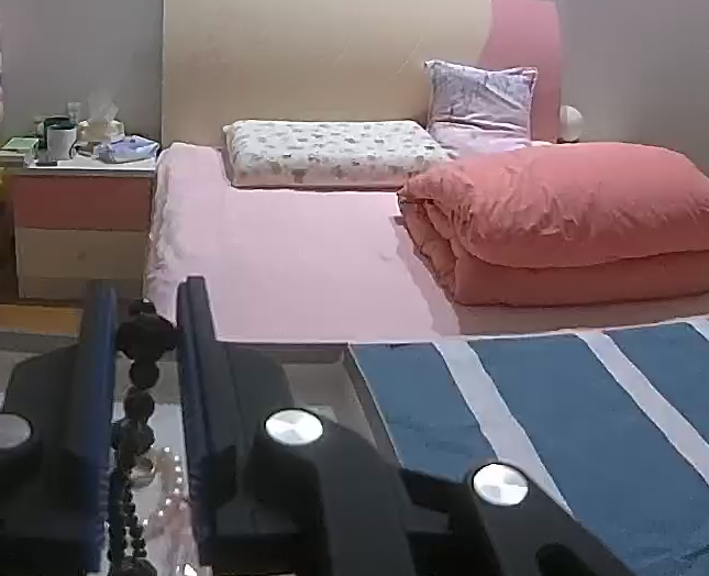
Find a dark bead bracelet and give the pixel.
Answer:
(133,453)

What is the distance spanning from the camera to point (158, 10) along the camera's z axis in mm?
2068

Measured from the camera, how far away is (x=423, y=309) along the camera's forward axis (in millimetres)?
1308

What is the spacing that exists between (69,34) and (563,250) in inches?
68.46

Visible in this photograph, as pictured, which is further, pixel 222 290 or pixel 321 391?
pixel 222 290

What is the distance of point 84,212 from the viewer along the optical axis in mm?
1942

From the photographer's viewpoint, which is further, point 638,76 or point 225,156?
point 638,76

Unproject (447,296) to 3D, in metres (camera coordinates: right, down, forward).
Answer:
(0.190, 0.021, 1.364)

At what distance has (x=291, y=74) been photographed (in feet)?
7.198

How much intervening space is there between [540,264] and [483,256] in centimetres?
11.7

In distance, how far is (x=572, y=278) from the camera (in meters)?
1.321

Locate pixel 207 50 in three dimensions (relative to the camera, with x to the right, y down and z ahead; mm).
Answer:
(-474, -786, 2100)

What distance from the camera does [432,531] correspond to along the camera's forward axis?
8.0 centimetres

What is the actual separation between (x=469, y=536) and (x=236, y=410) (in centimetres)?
3.6

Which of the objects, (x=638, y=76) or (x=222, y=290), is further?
(x=638, y=76)

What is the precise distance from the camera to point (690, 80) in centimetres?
271.2

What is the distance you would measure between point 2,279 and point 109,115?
672mm

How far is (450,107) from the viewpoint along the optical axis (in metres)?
2.268
